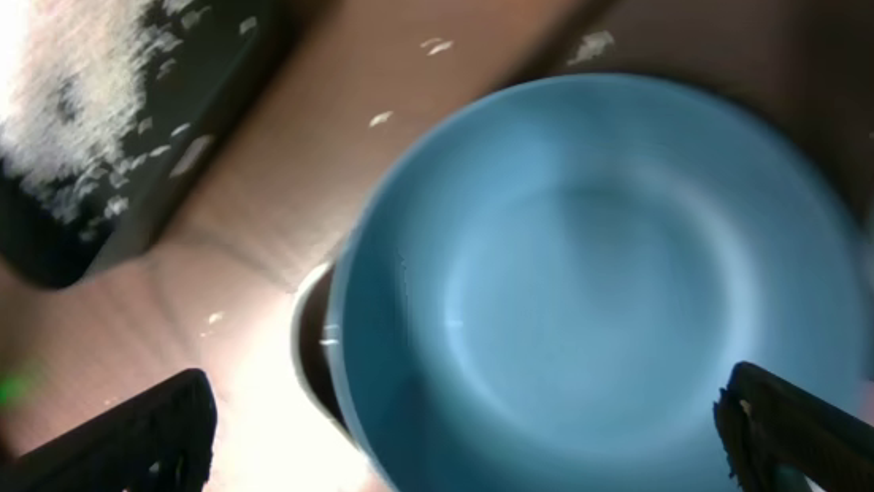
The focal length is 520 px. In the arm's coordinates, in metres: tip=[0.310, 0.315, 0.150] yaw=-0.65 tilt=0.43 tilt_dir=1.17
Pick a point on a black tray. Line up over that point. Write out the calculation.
Black tray: pixel (24, 235)
Where the gripper would land: (497, 291)
Error right in the picture ≈ -0.243 m
Error up in the picture ≈ 0.027 m
Picture right, in the arm's axes = (cos(yaw), sin(yaw)) = (cos(-0.65), sin(-0.65)) = (0.796, -0.605)
Picture up, in the arm's axes = (-sin(yaw), cos(yaw)) = (0.605, 0.796)
Move = error right × picture right + error up × picture up = -0.243 × (0.796, -0.605) + 0.027 × (0.605, 0.796) = (-0.177, 0.169) m
New position = tip + move = (0.310, 0.315) + (-0.177, 0.169) = (0.133, 0.484) m
Distance to move = √((-0.177)² + 0.169²) = 0.245 m
Lined up before moving (within 0.02 m)? 0.245 ≥ 0.02, so no
